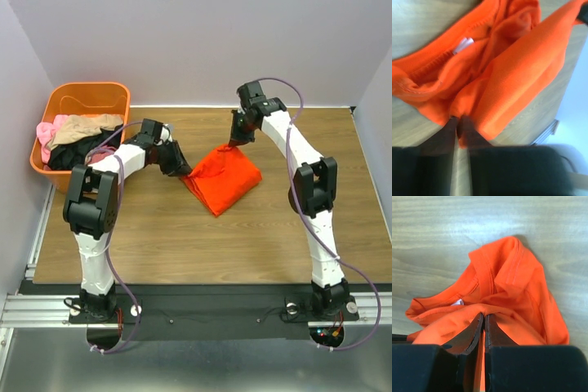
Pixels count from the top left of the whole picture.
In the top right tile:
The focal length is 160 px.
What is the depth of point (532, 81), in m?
0.156
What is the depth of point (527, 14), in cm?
21.1
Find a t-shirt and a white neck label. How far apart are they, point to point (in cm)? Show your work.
T-shirt: pixel (498, 73), depth ~ 15.7 cm
White neck label: pixel (463, 44), depth ~ 18.3 cm
Gap in the image plane ~ 5.1 cm
Depth gap = 18.3 - 15.7 = 2.6 cm
Straight-line distance = sqrt(gap in the image plane**2 + depth gap**2) = sqrt(5.1**2 + 2.6**2) = 5.7 cm
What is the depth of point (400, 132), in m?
0.099
